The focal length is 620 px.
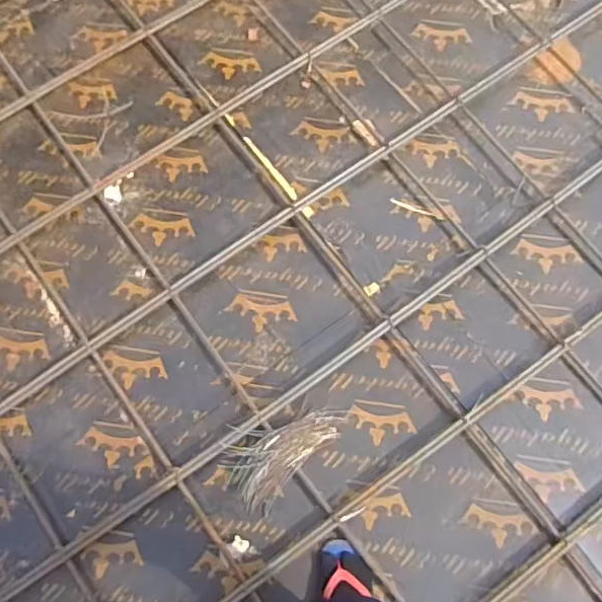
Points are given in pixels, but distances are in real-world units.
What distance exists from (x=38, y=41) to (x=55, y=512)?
1208mm

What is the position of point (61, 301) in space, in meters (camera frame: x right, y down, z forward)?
(-0.562, 0.002, 1.443)

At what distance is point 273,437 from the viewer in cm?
131.3

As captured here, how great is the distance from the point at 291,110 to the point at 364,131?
0.630ft

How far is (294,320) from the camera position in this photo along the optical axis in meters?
1.442

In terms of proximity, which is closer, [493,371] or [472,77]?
[493,371]

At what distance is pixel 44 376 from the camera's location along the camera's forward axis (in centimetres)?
139.4

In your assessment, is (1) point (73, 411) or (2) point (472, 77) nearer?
(1) point (73, 411)

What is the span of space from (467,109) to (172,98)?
0.746 metres

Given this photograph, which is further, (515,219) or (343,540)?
(515,219)

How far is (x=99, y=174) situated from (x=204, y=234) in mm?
304

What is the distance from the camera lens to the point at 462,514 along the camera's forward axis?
4.303 ft

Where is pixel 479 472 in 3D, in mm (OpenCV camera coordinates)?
(385, 371, 1335)

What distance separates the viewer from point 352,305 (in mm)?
1444

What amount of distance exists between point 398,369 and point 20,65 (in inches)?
49.18

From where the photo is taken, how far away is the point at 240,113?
5.205 feet

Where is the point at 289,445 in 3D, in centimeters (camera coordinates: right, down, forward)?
(-2.5, 30.7, 130.8)

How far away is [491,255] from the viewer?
147.4 centimetres

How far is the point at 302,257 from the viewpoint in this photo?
1.481 meters

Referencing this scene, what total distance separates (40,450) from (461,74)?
4.508ft

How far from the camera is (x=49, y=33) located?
1.667 meters

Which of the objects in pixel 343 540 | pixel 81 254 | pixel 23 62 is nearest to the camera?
pixel 343 540

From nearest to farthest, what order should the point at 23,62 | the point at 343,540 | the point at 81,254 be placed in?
the point at 343,540 → the point at 81,254 → the point at 23,62
